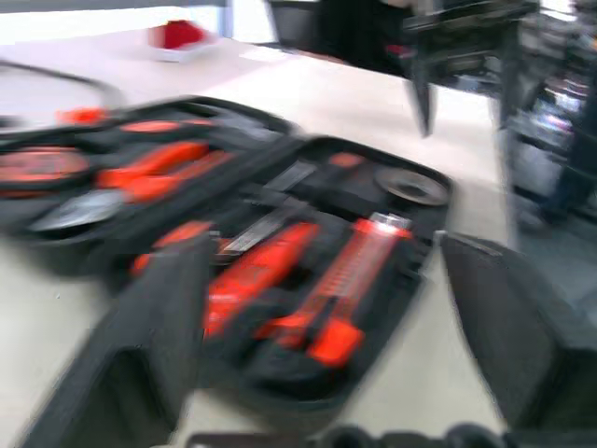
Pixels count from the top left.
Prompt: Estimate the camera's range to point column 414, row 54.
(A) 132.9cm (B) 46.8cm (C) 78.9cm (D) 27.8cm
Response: D

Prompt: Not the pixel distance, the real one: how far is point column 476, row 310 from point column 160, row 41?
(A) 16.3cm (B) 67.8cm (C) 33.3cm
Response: B

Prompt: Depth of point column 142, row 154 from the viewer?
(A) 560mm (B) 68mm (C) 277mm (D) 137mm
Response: C

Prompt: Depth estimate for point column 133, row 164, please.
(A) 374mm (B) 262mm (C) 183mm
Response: B

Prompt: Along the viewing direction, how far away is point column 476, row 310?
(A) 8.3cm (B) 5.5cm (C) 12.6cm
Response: A

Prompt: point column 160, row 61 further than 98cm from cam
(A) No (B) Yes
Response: A

